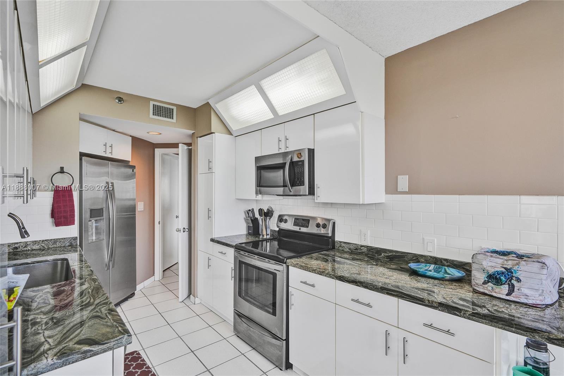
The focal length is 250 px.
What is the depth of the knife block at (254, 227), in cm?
315.2
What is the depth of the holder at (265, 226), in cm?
300.7
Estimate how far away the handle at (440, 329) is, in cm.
126.7
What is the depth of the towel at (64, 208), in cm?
239.8
